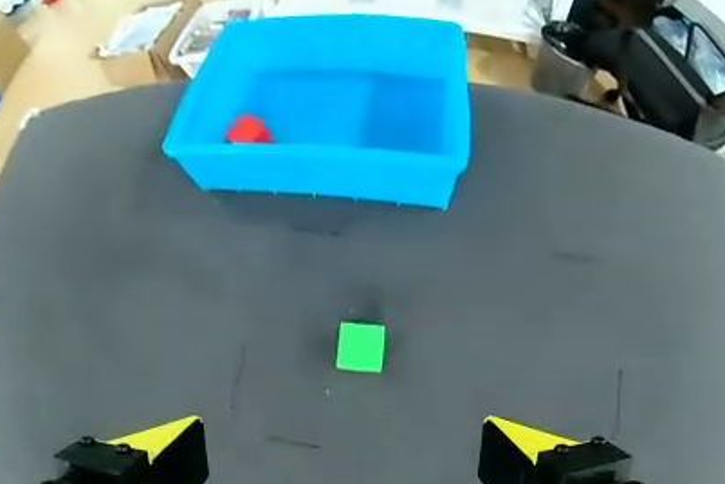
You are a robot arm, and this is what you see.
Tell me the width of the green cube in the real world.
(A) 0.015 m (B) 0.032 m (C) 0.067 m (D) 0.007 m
B

